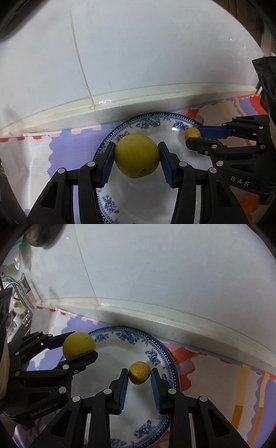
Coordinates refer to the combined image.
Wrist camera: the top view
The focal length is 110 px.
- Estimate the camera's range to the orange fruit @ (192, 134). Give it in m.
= 0.135
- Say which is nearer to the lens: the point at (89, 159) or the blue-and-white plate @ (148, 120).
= point at (89, 159)
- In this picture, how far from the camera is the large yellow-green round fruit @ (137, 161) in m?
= 0.088
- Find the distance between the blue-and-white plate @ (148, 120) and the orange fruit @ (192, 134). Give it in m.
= 0.081
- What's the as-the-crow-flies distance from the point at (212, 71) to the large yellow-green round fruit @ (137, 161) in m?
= 0.230
